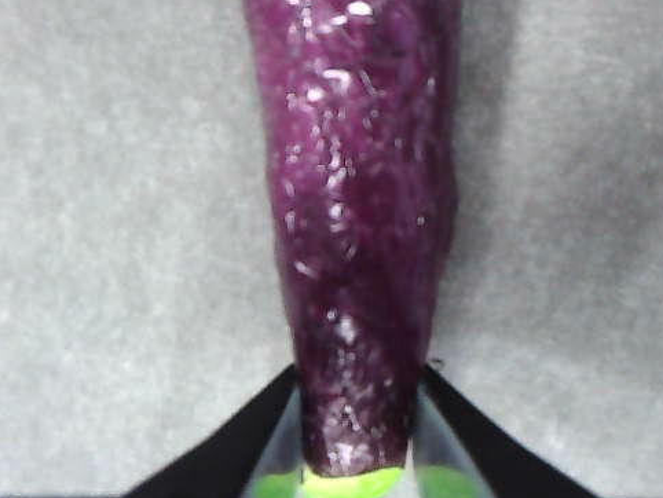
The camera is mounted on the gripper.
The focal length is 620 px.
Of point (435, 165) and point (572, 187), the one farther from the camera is point (572, 187).
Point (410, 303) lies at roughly 11.0 cm from the camera.
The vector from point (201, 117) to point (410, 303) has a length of 6.9 cm.
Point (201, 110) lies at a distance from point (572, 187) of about 8.4 cm.
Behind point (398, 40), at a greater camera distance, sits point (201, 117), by 5.1 cm.
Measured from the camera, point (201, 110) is 14.5 cm away.
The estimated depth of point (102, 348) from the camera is 16.4 cm.
